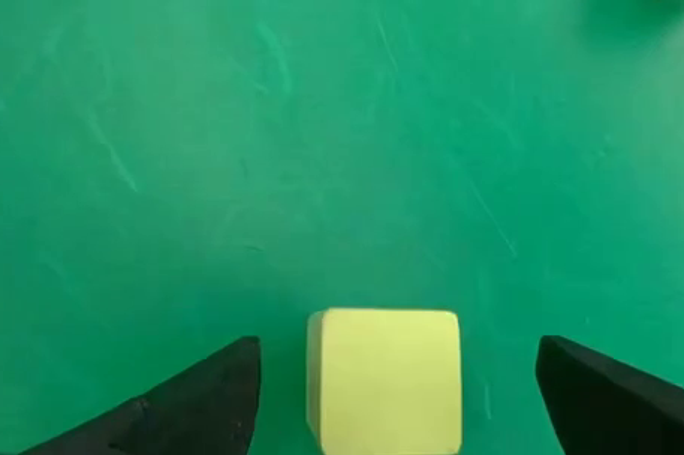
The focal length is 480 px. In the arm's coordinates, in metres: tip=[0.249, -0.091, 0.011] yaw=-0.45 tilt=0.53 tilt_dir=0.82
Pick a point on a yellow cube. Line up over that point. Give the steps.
Yellow cube: pixel (386, 380)
Going straight down, the gripper lands at: (399, 353)
Gap right in the image ≈ -0.005 m
Gap up in the image ≈ -0.005 m
Image right, in the arm's axes = (cos(yaw), sin(yaw)) = (cos(-0.45), sin(-0.45)) = (0.900, -0.435)
Image up, in the arm's axes = (-sin(yaw), cos(yaw)) = (0.435, 0.900)
Move = gap right * image right + gap up * image up = -0.005 * (0.900, -0.435) + (-0.005) * (0.435, 0.900) = (-0.007, -0.002) m
New position = tip + move = (0.249, -0.091) + (-0.007, -0.002) = (0.242, -0.093) m
Distance to move = sqrt((-0.007)^2 + (-0.002)^2) = 0.007 m
Lined up to begin with (within 0.02 m)? 0.007 < 0.02, so yes
